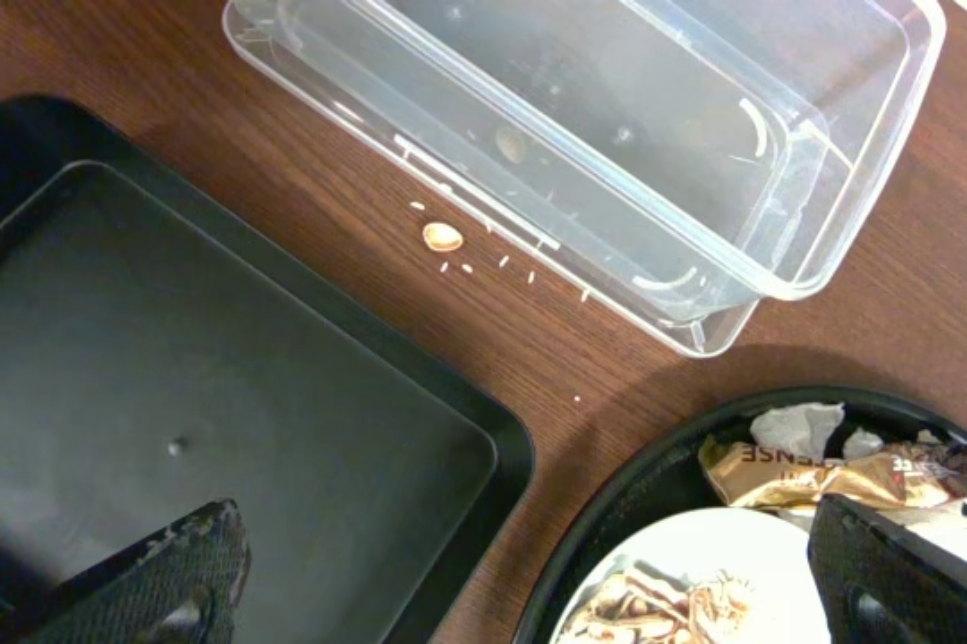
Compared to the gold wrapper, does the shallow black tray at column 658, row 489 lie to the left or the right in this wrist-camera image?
left

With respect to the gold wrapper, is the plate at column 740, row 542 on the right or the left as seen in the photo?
left

